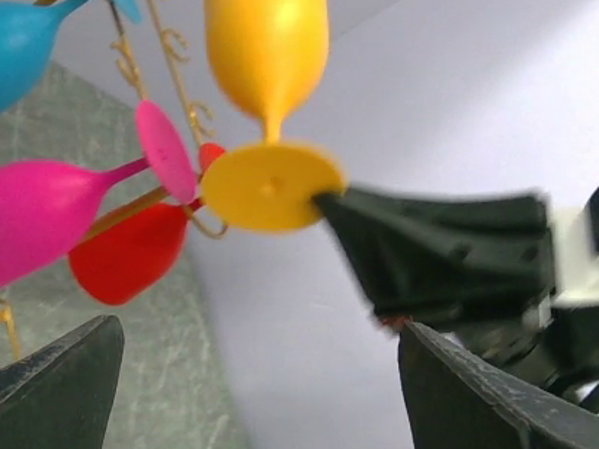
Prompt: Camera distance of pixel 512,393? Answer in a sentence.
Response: The camera sees pixel 512,393 at a depth of 97 mm.

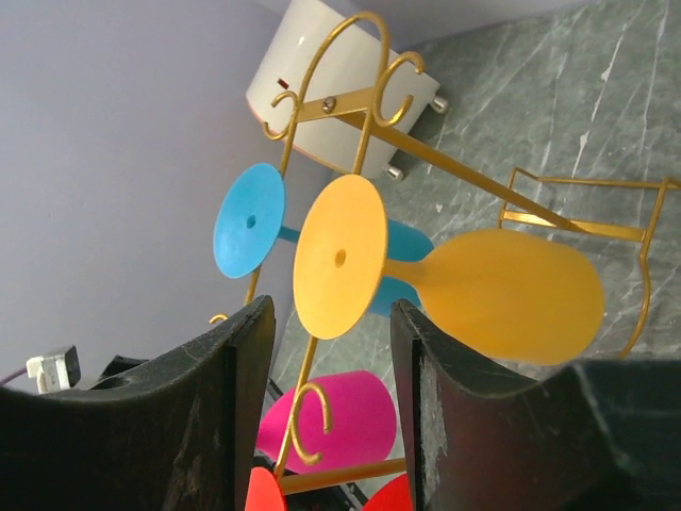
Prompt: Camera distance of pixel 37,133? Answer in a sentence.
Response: The camera sees pixel 37,133 at a depth of 625 mm.

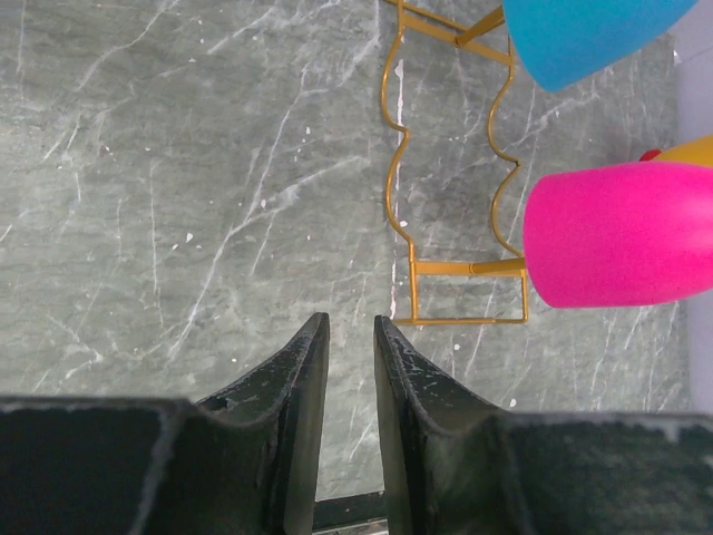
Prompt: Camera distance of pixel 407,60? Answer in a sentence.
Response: The camera sees pixel 407,60 at a depth of 460 mm.

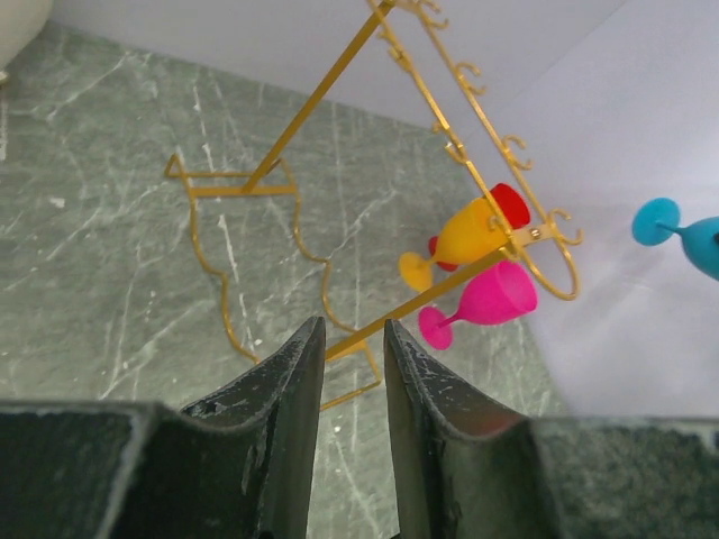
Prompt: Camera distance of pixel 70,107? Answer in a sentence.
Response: The camera sees pixel 70,107 at a depth of 513 mm.

